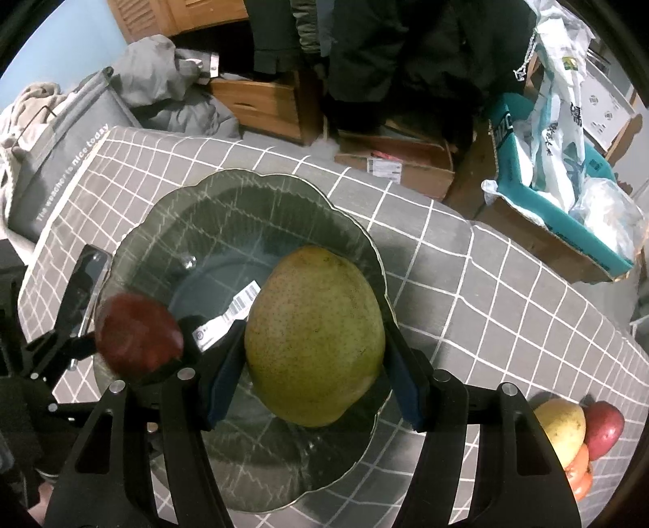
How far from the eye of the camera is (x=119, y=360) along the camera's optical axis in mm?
122

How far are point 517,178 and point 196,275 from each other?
0.38 m

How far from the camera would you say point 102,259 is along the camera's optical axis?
0.740 feet

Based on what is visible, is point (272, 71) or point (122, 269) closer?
point (122, 269)

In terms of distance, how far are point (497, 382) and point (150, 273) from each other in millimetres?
309

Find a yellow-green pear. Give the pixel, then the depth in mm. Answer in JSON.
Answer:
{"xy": [314, 337], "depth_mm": 85}

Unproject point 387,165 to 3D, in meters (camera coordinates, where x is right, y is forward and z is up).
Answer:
(0.156, 0.487, 0.205)

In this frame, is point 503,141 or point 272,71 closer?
point 503,141

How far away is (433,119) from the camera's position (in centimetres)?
56.4

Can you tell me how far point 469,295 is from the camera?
156 mm

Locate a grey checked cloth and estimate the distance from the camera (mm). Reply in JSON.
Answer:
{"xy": [486, 293], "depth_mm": 158}

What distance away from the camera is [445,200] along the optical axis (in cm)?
51.5

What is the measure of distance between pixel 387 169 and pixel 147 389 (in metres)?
0.54

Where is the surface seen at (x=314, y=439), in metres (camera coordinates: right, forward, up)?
(0.001, 0.140, -0.120)

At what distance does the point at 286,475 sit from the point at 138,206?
319mm

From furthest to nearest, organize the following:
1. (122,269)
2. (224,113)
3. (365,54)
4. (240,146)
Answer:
(224,113)
(365,54)
(240,146)
(122,269)

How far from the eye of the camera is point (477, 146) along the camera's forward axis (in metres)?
0.36

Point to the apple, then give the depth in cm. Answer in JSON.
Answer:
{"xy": [137, 337], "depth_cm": 13.3}

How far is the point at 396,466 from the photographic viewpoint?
0.12 m

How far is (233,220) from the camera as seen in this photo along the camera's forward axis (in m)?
0.21
